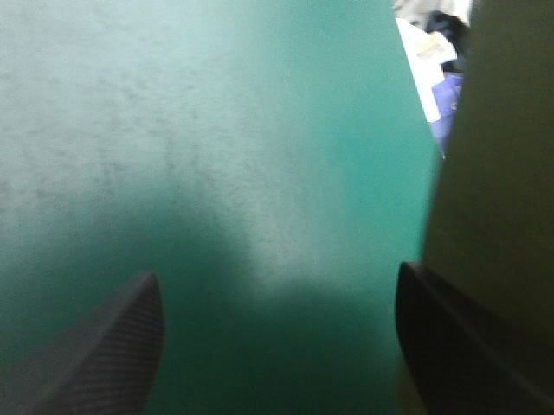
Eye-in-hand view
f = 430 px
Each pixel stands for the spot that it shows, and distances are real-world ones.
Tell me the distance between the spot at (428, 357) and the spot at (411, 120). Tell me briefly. Looks like 0.700 m.
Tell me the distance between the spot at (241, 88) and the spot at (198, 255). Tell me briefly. Looks like 0.178 m.
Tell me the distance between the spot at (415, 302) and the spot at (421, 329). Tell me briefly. Looks like 0.006 m.
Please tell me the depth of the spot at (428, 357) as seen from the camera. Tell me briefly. 0.100 m, roughly.
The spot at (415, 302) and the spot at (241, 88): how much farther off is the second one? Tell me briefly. Looks like 0.312 m.
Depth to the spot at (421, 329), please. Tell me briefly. I'd say 0.103 m.
